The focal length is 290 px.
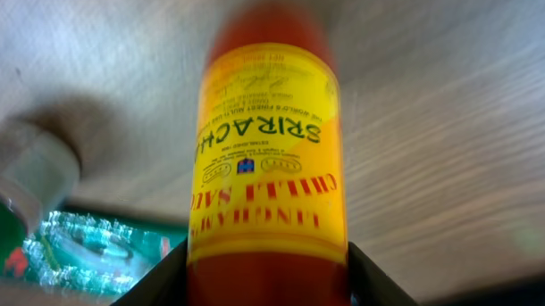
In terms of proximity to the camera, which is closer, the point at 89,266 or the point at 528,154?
the point at 528,154

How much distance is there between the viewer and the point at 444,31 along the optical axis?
0.507 feet

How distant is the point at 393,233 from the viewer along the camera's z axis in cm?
24.7

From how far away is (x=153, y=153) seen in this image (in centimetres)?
21.4

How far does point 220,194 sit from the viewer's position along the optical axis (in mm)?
76

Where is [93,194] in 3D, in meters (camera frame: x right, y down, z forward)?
(-0.153, 0.035, 0.244)

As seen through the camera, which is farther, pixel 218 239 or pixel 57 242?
pixel 57 242

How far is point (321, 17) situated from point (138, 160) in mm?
163

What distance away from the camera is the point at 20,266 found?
0.954ft

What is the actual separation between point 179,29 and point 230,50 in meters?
0.08

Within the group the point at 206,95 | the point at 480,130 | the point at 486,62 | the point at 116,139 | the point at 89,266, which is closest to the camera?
the point at 206,95

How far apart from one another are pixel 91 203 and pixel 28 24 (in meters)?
0.15

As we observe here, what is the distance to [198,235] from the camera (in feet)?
0.25

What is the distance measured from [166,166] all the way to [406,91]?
0.17 m

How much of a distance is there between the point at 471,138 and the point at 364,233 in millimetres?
111

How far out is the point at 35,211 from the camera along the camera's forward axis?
0.596 feet

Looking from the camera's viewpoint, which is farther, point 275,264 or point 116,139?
point 116,139

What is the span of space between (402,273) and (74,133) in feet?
1.01

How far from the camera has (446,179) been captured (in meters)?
0.21

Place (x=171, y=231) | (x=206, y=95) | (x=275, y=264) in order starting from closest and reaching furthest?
1. (x=275, y=264)
2. (x=206, y=95)
3. (x=171, y=231)

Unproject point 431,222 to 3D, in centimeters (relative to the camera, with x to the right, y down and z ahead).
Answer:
(13.0, 5.7, 23.7)

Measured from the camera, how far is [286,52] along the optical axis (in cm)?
9.3

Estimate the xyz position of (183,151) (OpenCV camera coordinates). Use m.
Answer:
(-0.065, -0.001, 0.212)
